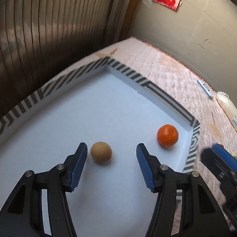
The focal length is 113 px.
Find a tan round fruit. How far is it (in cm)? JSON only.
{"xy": [101, 152], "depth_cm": 11.8}
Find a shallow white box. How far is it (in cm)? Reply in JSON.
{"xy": [94, 102], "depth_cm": 17.9}
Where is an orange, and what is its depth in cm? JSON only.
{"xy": [167, 135], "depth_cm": 14.4}
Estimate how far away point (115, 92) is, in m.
0.20
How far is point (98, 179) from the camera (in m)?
0.12
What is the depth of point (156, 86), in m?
0.18
